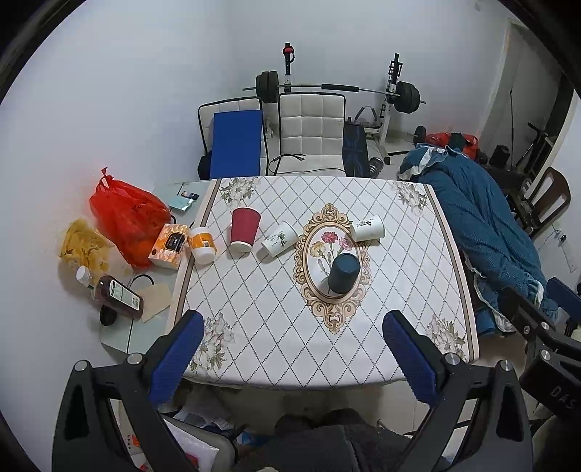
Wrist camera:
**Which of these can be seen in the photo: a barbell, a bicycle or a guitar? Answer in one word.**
Barbell

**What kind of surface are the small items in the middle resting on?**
A table with a floral white cover

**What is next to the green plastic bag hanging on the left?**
The bags there are red and yellow, not green

**If I drew a straight line from the table at (254, 290) to the red paper cup at (244, 230), how long would it be in metres? Digits only.**
0.166

